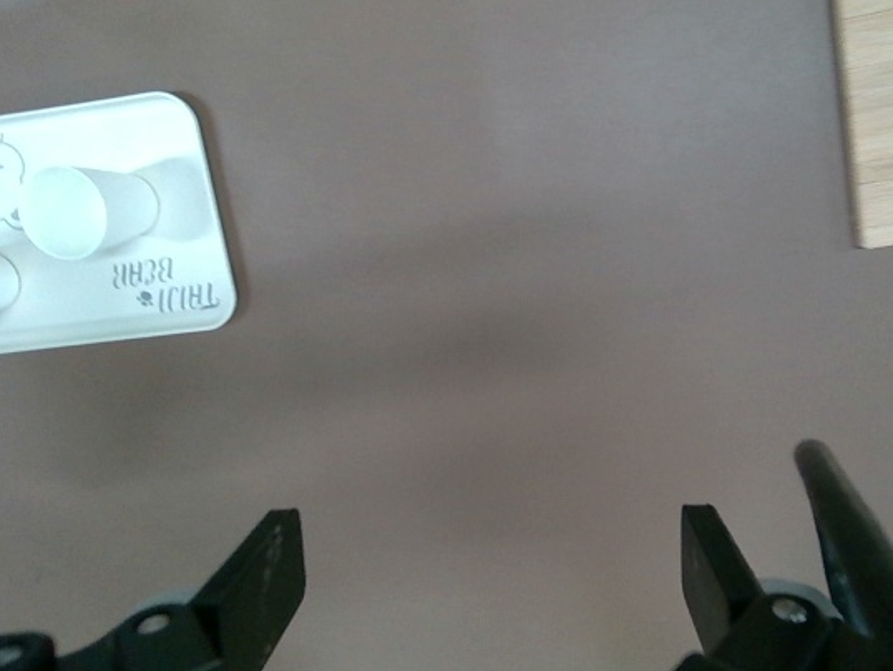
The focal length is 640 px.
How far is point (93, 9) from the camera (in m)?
0.57
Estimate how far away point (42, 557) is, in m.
0.69
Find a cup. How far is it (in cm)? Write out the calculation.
Location: (77, 211)
Endpoints: (82, 258), (94, 169)
Size in the image = √((94 − 82)² + (258 − 169)²) = 90 px
True size ≈ 7.4 cm
Depth = focal length × true size / size in the image = 640 × 7.4 / 90 = 52.6 cm
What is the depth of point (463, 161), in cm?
56.4
